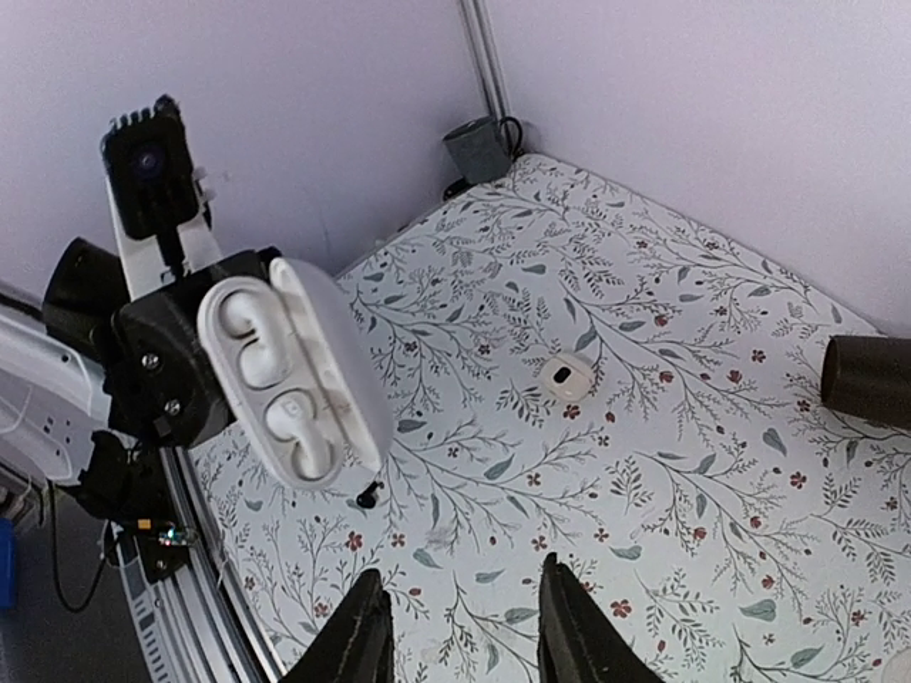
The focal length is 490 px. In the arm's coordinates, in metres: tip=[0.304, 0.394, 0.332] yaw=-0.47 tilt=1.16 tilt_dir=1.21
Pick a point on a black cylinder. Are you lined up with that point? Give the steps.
Black cylinder: at (864, 384)
Spot straight below the gripper: (563, 652)
Error right in the image ≈ 0.312 m
Error up in the image ≈ 0.157 m
Image right, in the arm's axes = (cos(yaw), sin(yaw)) = (cos(-0.47), sin(-0.47)) = (0.892, -0.453)
Image up, in the arm's axes = (-sin(yaw), cos(yaw)) = (0.453, 0.892)
Move = error right × image right + error up × image up = 0.312 × (0.892, -0.453) + 0.157 × (0.453, 0.892) = (0.349, -0.001) m
New position = tip + move = (0.304, 0.394) + (0.349, -0.001) = (0.653, 0.393) m
Distance to move = √(0.349² + (-0.001)²) = 0.349 m
Lined up (within 0.02 m)? 0.349 ≥ 0.02, so no
